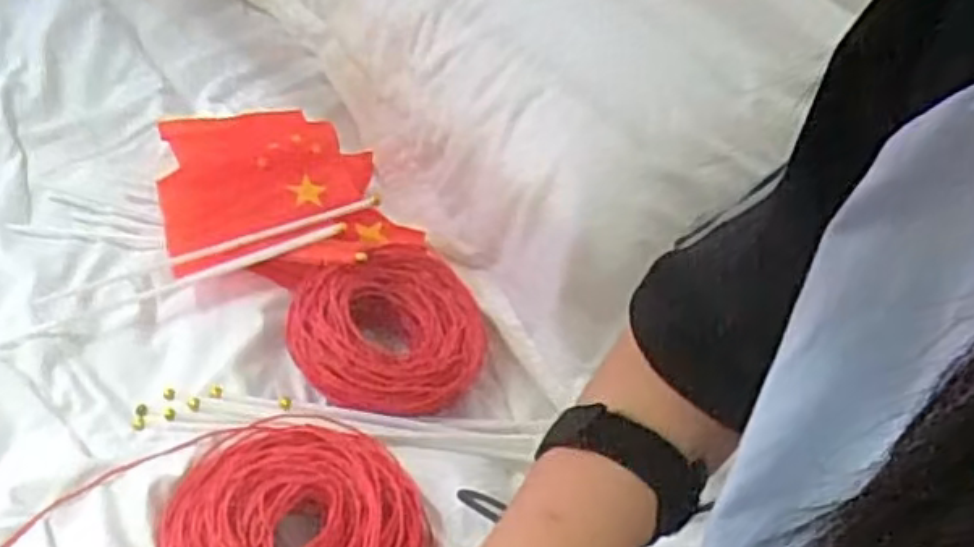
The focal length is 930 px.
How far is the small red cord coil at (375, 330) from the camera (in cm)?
69.9
